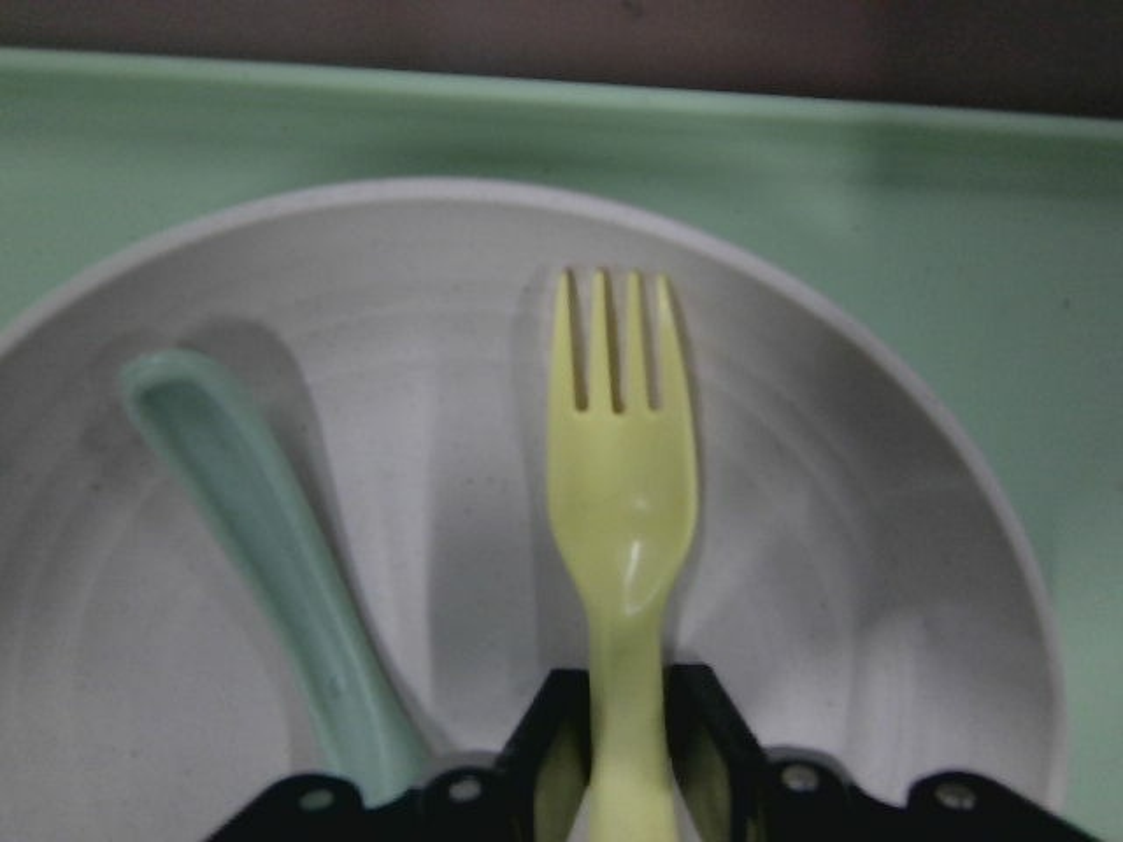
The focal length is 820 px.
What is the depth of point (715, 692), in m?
0.14
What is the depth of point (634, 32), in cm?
13.3
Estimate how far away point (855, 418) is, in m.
0.13
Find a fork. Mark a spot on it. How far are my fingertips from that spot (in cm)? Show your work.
Where the fingertips would meet: pixel (626, 716), depth ≈ 16.0 cm
Fork: pixel (622, 472), depth ≈ 13.4 cm
Ahead = object depth - fingertip depth = 13.4 - 16.0 = -2.6 cm
Right of the fingertips ≈ -0.3 cm
Down from the fingertips ≈ -5.0 cm
Total distance = sqrt(ahead^2 + right^2 + down^2) = sqrt((-2.6)^2 + (-0.3)^2 + (-5.0)^2) = 5.6 cm
